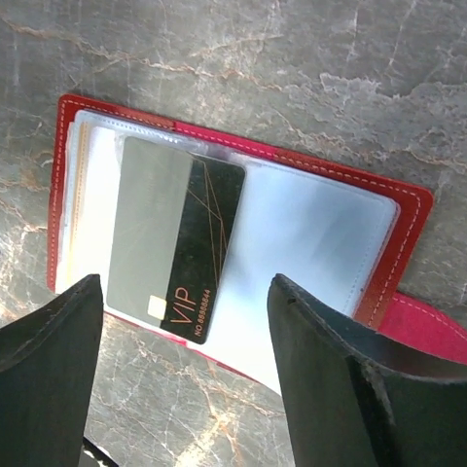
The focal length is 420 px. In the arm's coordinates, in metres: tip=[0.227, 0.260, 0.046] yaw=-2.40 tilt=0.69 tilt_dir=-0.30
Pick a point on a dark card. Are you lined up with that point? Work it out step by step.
Dark card: at (178, 194)
Going straight down, the gripper lands at: (215, 253)
Offset right in the image ≈ -0.017 m
Offset up in the image ≈ 0.023 m
Image right, in the arm's axes = (cos(yaw), sin(yaw)) = (cos(-2.40), sin(-2.40)) = (-0.737, -0.675)
Image up, in the arm's axes = (-sin(yaw), cos(yaw)) = (0.675, -0.737)
Move = offset right × image right + offset up × image up = -0.017 × (-0.737, -0.675) + 0.023 × (0.675, -0.737) = (0.028, -0.005) m
New position = tip + move = (0.227, 0.260) + (0.028, -0.005) = (0.255, 0.255) m
Distance to move = √(0.028² + (-0.005)²) = 0.028 m
Lined up (within 0.02 m)? 0.028 ≥ 0.02, so no
